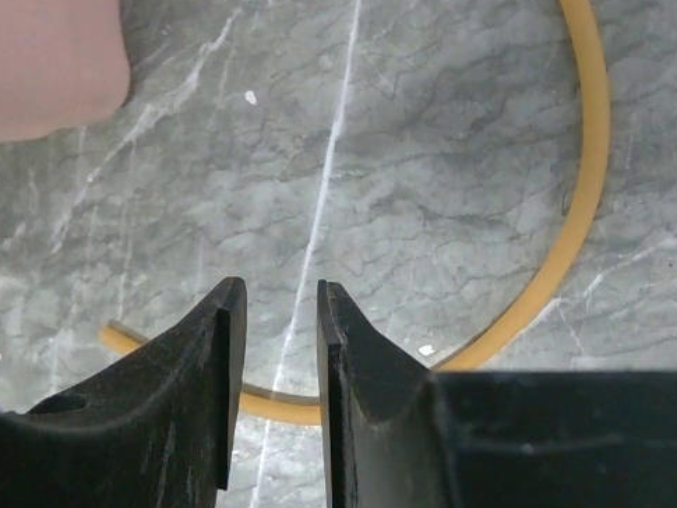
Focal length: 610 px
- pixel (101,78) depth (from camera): 7.9 inches
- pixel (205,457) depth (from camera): 4.0 inches
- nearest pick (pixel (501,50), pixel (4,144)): Pixel (501,50)
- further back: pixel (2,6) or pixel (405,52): Pixel (405,52)
